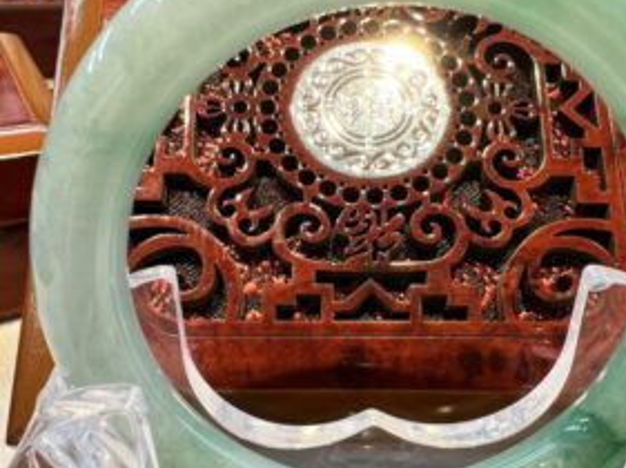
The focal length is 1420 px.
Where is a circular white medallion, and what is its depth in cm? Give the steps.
Location: (370, 108)
Edge pixels: (292, 114), (448, 101)
Apparent size = sqrt((448 - 292)^2 + (114 - 101)^2) = 157 px
Physical size: about 2.2 cm
Depth = focal length * physical size / apparent size = 1420 * 2.2 / 157 = 19.9 cm
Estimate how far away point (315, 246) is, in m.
0.201
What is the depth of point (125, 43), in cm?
14.7
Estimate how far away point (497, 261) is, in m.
0.202
